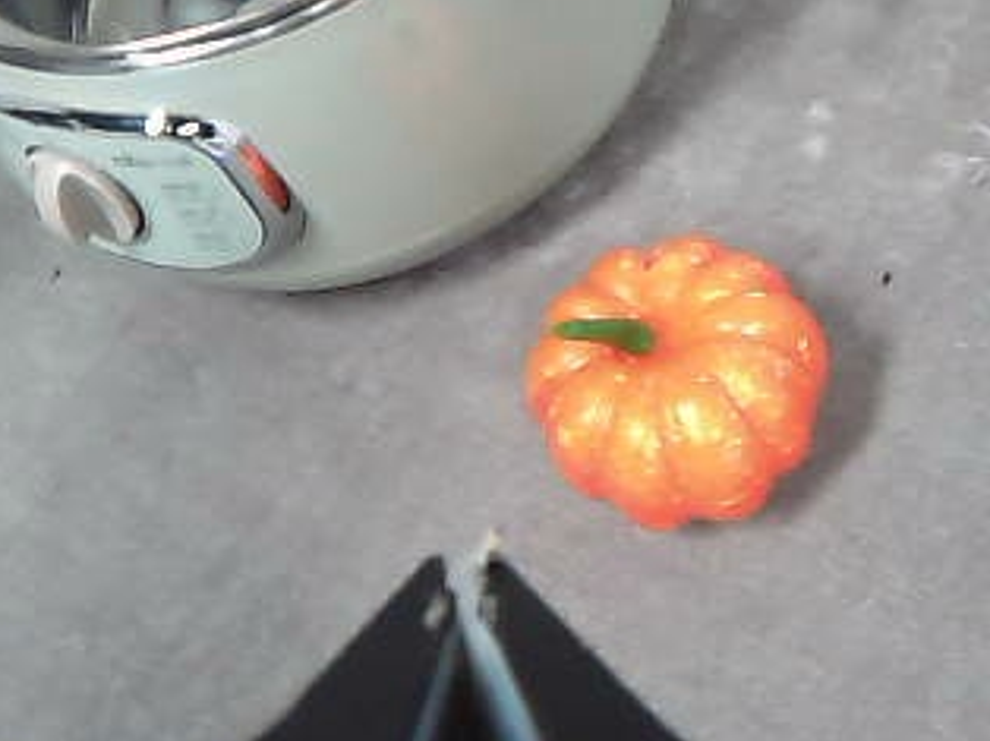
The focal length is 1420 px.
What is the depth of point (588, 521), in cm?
42.4
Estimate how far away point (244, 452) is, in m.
0.471
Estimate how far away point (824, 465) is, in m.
0.410
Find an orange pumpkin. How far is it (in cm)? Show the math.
Location: (679, 367)
Edge pixels: (546, 331), (808, 432)
Apparent span = √((808 − 546)² + (432 − 331)²) = 281 px
Real span ≈ 7.5 cm
Distance from the camera = focal length × real span ÷ apparent span = 1420 × 7.5 ÷ 281 = 37.9 cm
